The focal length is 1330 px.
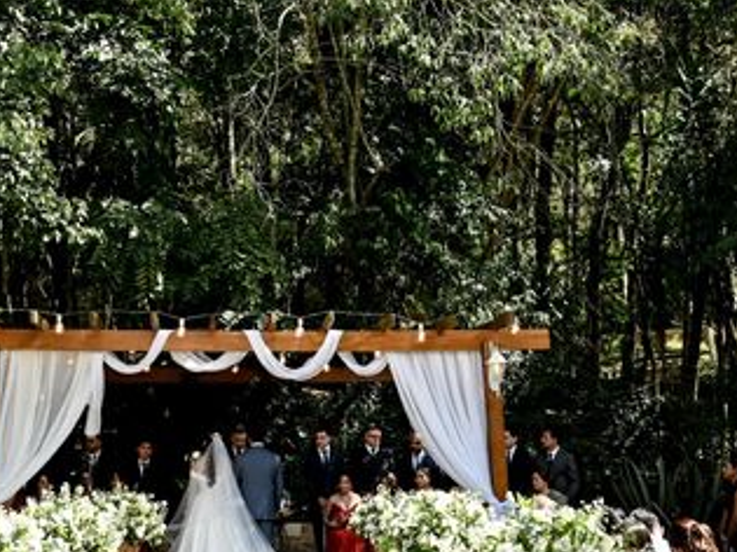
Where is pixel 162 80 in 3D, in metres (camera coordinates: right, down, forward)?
(-2.13, -2.02, 13.58)

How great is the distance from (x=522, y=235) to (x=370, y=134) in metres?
3.05

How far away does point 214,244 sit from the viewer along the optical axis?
1359 cm

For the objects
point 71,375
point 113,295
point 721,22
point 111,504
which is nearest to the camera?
point 111,504

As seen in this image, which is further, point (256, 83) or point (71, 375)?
point (256, 83)

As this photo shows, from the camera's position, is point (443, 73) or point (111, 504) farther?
point (443, 73)

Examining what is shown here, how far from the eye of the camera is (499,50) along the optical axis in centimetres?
1349

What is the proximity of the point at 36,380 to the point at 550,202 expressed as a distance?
1006 cm

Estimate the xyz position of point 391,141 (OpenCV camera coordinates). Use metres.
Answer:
(0.27, -1.59, 15.70)

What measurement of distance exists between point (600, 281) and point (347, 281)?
4.55 meters

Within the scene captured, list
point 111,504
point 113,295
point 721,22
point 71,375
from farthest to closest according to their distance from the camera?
point 721,22
point 113,295
point 71,375
point 111,504

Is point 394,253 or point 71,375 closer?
point 71,375

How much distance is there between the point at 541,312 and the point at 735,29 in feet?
16.5

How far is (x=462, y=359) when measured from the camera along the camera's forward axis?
12230 mm

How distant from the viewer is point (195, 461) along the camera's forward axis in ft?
40.9

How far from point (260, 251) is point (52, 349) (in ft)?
9.42

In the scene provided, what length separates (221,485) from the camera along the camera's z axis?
12.2 meters

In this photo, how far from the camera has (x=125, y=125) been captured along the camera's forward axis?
45.4 ft

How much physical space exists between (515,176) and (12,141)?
25.0ft

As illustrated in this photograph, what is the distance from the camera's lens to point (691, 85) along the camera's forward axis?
1698cm

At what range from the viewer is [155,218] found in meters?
13.5

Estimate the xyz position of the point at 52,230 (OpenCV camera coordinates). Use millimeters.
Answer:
(-3033, -435, 12608)

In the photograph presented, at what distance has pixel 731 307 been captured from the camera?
1877 centimetres
